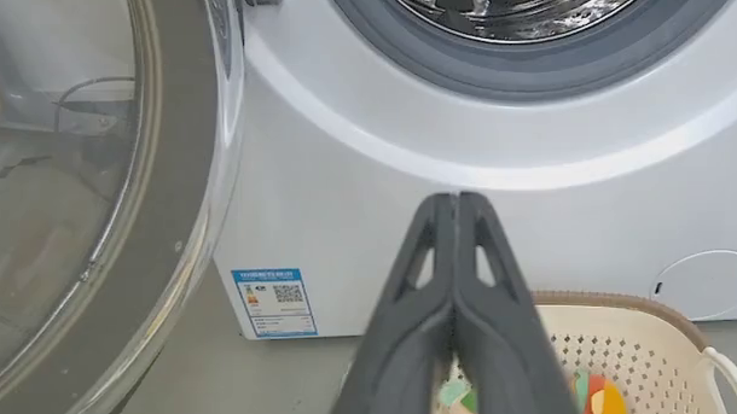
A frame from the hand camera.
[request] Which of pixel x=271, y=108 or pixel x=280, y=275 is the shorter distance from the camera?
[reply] Pixel x=271, y=108.
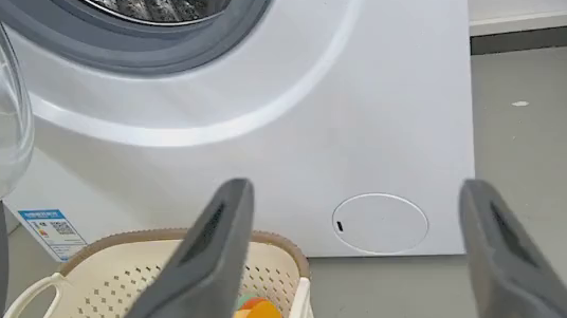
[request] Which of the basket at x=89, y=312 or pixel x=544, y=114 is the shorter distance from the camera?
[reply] The basket at x=89, y=312.
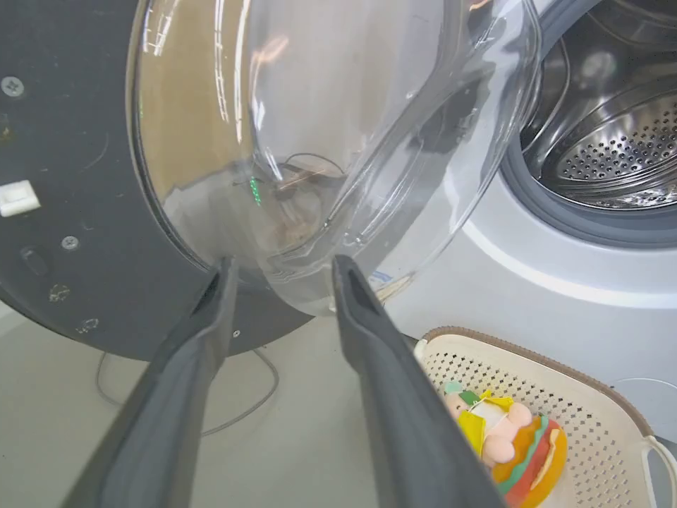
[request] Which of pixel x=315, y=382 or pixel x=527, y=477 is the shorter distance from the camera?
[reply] Pixel x=527, y=477.
